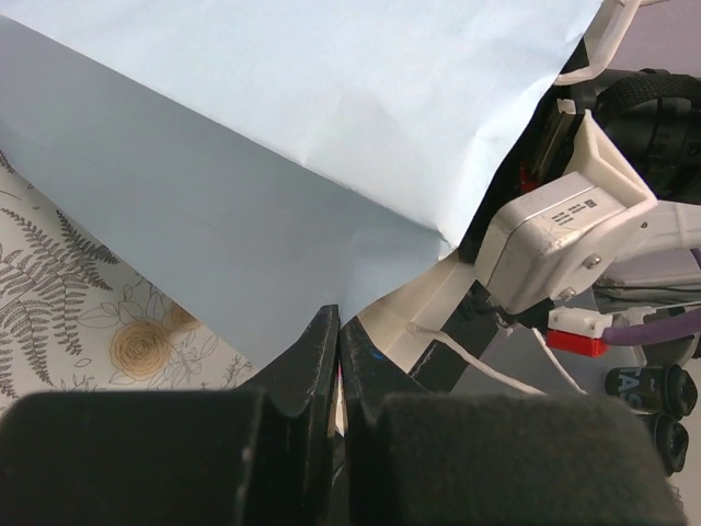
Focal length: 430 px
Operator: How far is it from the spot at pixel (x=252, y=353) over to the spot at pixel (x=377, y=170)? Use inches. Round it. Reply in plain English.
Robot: The segment joining the spot at pixel (x=252, y=353) and the spot at pixel (x=377, y=170) has a length of 4 inches.
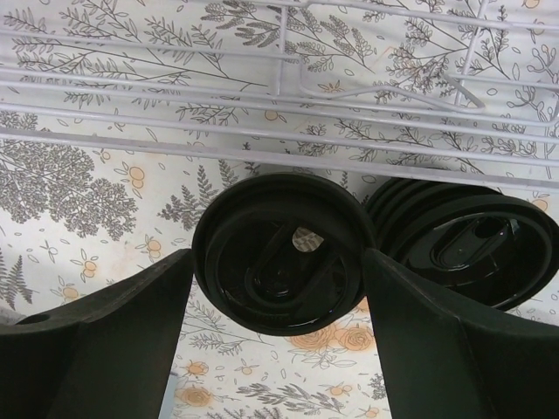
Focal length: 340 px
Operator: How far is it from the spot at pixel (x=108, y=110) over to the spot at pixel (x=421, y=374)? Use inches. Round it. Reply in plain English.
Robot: The segment joining the spot at pixel (x=108, y=110) and the spot at pixel (x=421, y=374) has a length of 10 inches.
